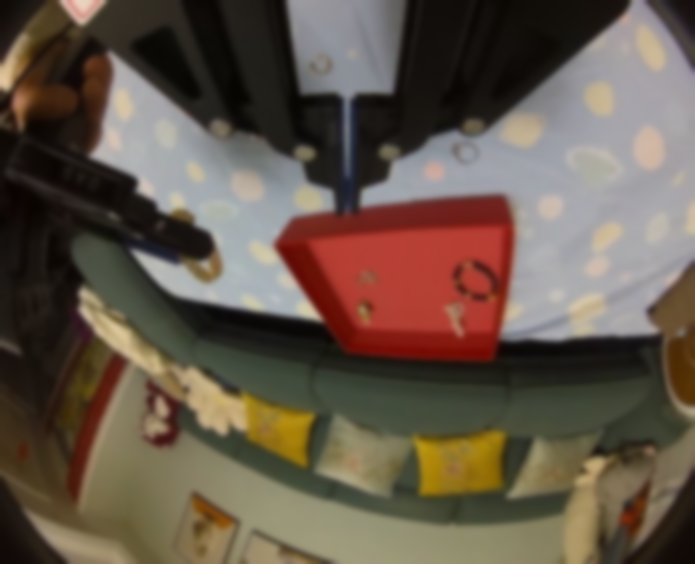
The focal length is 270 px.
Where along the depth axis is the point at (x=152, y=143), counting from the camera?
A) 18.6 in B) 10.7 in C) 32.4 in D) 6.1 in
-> B
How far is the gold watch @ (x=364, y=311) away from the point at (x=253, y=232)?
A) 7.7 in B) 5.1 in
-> A
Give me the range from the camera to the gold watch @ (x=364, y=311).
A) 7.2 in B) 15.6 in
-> B
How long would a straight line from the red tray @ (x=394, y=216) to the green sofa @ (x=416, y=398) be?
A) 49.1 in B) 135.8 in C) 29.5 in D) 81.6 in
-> C
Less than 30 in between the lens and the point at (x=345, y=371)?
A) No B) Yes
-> A
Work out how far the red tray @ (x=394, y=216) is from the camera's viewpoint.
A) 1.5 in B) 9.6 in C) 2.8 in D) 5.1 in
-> B
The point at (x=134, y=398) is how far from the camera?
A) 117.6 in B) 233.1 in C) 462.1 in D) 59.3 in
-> D
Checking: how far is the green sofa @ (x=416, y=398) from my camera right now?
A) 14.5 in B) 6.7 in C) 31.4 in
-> C
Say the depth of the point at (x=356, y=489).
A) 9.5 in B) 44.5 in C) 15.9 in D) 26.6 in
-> B
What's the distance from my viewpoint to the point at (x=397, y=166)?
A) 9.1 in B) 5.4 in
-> A
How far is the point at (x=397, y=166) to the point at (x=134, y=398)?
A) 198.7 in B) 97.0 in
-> B
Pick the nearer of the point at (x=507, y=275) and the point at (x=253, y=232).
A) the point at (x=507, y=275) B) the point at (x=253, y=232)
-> A
